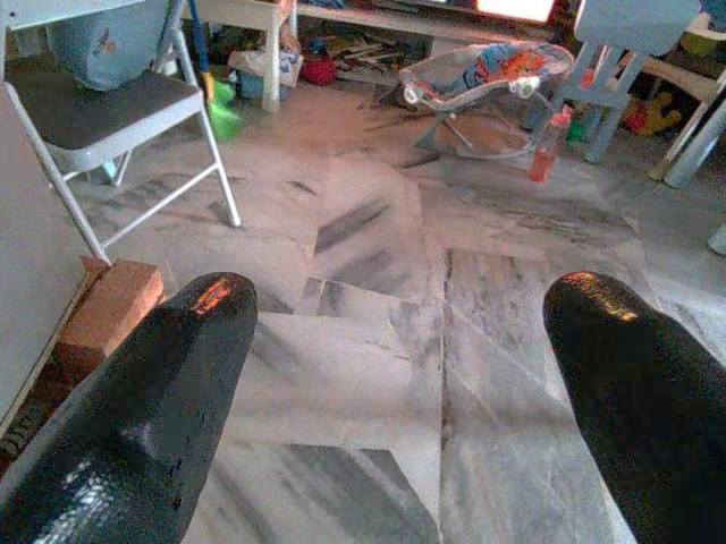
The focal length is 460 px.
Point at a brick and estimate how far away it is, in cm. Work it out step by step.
Pixel: (129, 289)
Edge pixels: (59, 364), (151, 265)
Apparent size = √((151 - 59)² + (364 - 265)²) = 135 px
Real size ≈ 22.4 cm
Distance = focal length × real size / apparent size = 460 × 22.4 / 135 = 76.3 cm
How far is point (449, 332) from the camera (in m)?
1.108
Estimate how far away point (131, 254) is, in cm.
114.1
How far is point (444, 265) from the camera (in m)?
1.289
